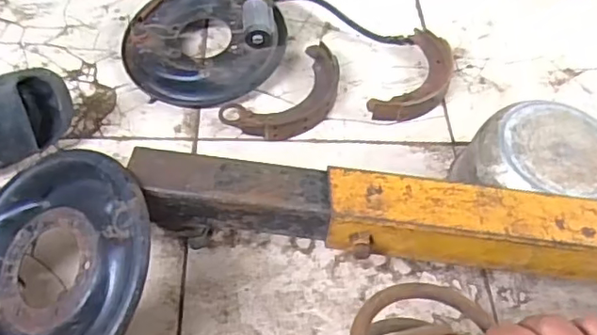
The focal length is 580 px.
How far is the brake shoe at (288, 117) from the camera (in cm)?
95.1
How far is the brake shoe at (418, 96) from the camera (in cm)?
99.3
